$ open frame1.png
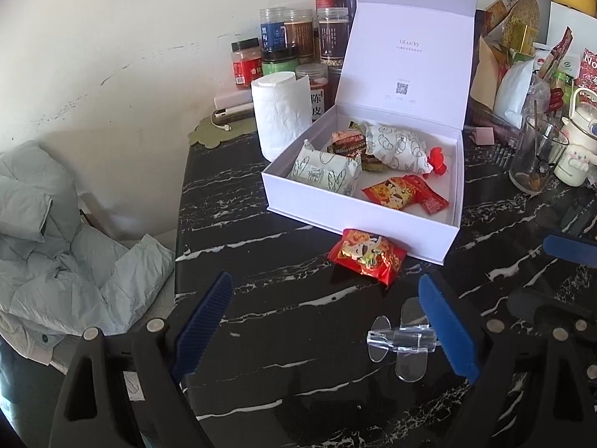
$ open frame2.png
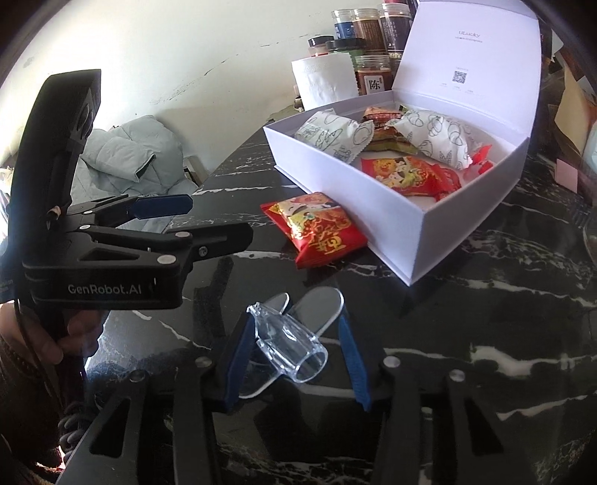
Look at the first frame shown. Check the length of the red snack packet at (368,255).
Around 69 mm.

